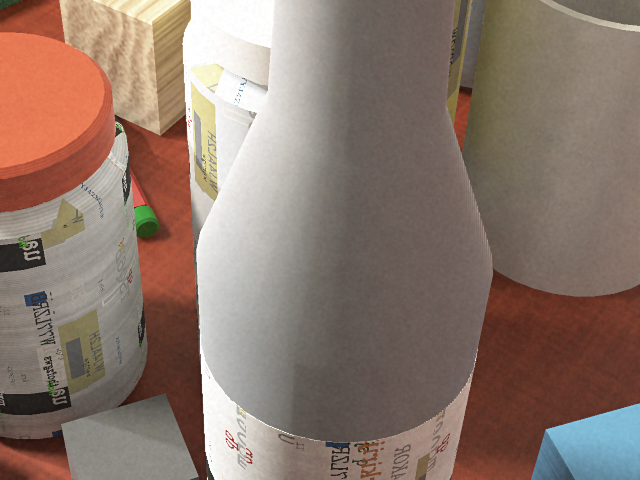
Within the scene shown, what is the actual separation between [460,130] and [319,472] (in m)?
0.268

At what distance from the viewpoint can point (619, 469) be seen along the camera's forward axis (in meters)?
0.315

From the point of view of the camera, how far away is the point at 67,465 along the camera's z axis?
362 mm

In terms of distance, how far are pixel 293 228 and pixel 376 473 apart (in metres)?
0.063

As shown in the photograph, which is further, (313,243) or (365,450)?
(365,450)

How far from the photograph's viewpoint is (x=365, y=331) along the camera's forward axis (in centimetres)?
21.4

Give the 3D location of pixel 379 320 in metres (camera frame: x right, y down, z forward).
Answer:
(0.011, 0.015, 0.213)

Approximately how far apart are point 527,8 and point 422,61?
179 mm

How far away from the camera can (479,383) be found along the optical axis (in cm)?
39.1

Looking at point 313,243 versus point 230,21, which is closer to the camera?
point 313,243

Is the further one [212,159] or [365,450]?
[212,159]

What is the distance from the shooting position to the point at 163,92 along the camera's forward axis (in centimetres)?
46.3

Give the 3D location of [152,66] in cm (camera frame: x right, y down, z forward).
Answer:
(-6.4, -6.7, 45.1)

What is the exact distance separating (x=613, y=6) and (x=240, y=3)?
19.6 centimetres

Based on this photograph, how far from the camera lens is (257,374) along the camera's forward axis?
8.90 inches

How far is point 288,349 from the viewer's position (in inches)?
8.55

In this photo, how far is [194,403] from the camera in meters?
0.381

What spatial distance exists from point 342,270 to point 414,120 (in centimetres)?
3.0

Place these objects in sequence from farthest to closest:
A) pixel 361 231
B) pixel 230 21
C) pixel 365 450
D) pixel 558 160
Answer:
pixel 558 160
pixel 230 21
pixel 365 450
pixel 361 231

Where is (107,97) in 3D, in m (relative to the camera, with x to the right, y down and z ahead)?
(-0.057, -0.038, 0.314)

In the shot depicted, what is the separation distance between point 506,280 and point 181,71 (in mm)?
154

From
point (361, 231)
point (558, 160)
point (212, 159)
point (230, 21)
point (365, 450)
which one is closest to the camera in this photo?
point (361, 231)

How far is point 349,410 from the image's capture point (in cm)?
22.6
